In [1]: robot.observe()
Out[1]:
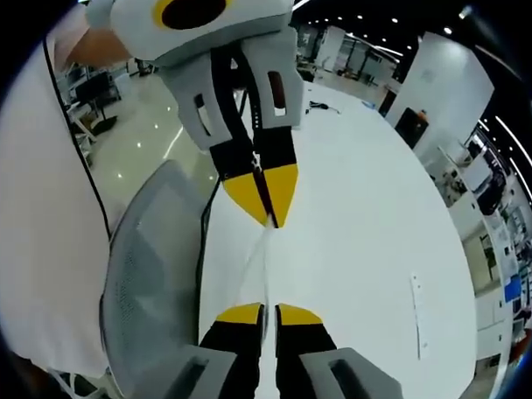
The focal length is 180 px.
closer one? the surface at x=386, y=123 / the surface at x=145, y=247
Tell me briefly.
Going with the surface at x=145, y=247.
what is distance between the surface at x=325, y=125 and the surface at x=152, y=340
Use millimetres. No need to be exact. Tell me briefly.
Best guess: 996 mm.
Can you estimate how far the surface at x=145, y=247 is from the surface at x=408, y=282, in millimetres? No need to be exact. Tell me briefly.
Looks like 669 mm.
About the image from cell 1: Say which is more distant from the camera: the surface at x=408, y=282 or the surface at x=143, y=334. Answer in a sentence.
The surface at x=408, y=282 lies farther out.
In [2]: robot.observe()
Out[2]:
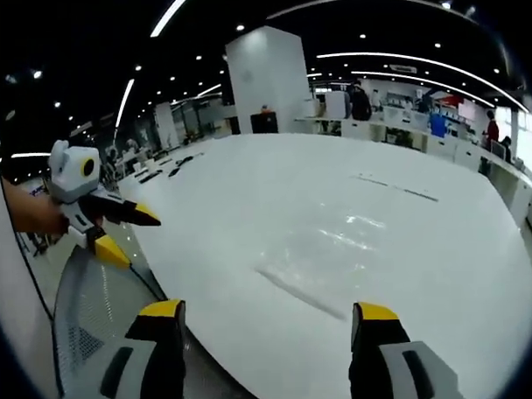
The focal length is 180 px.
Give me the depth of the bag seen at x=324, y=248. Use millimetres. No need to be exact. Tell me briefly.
300 mm or so.
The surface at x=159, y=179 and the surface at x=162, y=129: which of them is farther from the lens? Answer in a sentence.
The surface at x=162, y=129 is further away.
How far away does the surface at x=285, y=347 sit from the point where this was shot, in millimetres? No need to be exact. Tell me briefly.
164 mm.
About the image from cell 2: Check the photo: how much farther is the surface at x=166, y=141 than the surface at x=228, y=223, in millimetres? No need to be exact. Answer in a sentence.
My estimate is 4944 mm.
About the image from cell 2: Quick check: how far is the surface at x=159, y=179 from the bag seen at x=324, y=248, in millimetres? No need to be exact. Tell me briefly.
Somewhere around 909 mm.
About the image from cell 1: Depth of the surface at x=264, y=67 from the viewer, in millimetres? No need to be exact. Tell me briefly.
Estimated at 83 mm.
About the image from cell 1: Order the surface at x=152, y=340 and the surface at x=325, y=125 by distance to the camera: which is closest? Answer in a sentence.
Pretty sure it's the surface at x=152, y=340.
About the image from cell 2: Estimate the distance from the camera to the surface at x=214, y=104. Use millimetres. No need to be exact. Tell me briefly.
Roughly 5752 mm.
